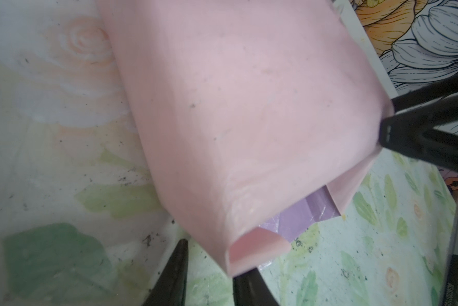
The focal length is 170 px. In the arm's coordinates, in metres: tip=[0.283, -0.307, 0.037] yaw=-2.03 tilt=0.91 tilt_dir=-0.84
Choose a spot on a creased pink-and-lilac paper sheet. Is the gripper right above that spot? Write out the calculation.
Creased pink-and-lilac paper sheet: pixel (261, 104)
Where the gripper would land: (193, 245)
Offset right in the picture ≈ -0.004 m
Offset up in the picture ≈ 0.051 m
Picture right, in the arm's axes = (cos(yaw), sin(yaw)) = (cos(-2.03), sin(-2.03)) = (-0.443, -0.896)
Picture up, in the arm's axes = (-sin(yaw), cos(yaw)) = (0.896, -0.443)
Move = offset right × picture right + offset up × picture up = -0.004 × (-0.443, -0.896) + 0.051 × (0.896, -0.443) = (0.047, -0.019) m
New position = tip + move = (0.283, -0.307) + (0.047, -0.019) = (0.330, -0.326) m
Distance to move = √(0.047² + (-0.019)²) = 0.051 m
Lined up (within 0.02 m)? 0.051 ≥ 0.02, so no
